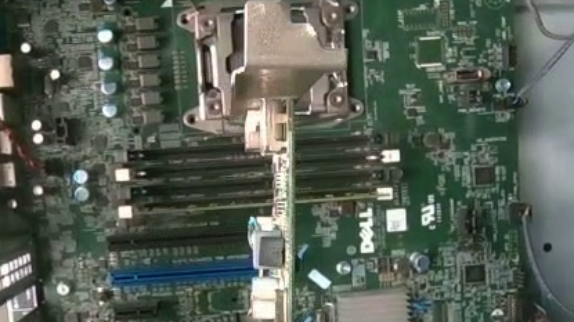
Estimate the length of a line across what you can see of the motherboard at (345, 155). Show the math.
True size ≈ 27.6 cm
Endpoints: (36, 170), (517, 148)
Size in pixels = √((517 − 36)² + (170 − 148)²) = 482 px
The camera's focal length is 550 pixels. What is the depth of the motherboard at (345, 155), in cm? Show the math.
Depth = focal length × true size ÷ size in pixels = 550 × 27.6 ÷ 482 = 31.5 cm
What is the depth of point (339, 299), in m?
0.318
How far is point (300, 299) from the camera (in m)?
0.323
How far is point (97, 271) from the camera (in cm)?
31.8
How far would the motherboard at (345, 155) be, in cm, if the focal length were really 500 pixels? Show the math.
Depth = focal length × true size ÷ size in pixels = 500 × 27.6 ÷ 482 = 28.6 cm
